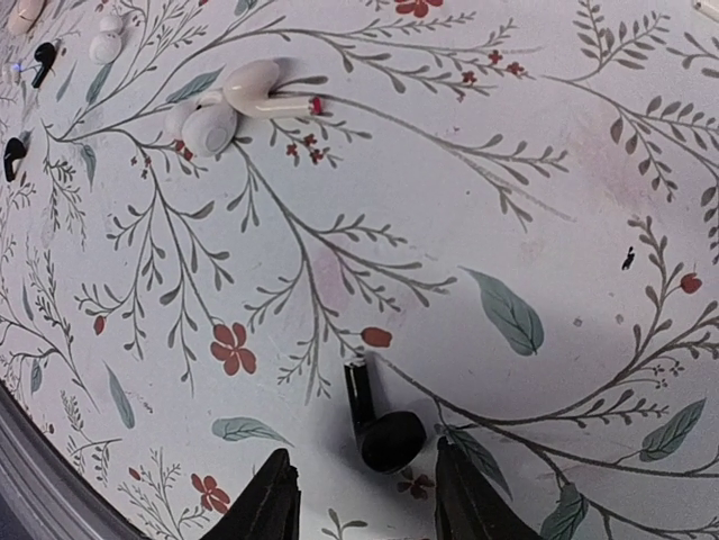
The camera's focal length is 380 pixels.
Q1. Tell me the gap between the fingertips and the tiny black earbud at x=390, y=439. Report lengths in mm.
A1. roughly 10 mm

